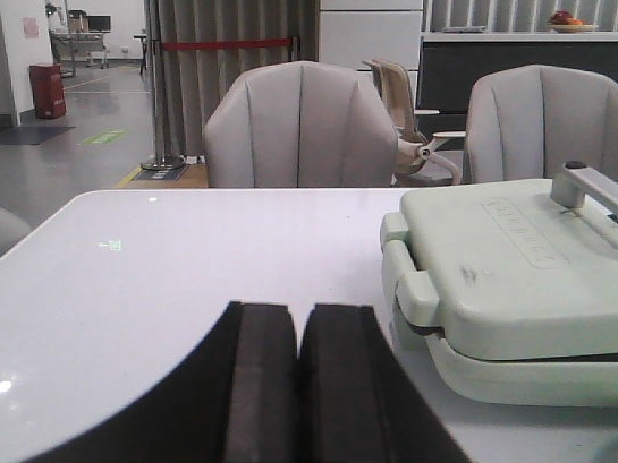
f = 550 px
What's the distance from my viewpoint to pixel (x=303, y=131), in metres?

1.483m.

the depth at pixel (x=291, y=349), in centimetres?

9.9cm.

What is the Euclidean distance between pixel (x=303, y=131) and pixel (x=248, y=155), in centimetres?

16.1cm.

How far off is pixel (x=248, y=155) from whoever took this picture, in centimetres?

145.4cm.

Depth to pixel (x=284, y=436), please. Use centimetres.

7.8cm.

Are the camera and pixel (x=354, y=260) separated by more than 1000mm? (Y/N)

N.

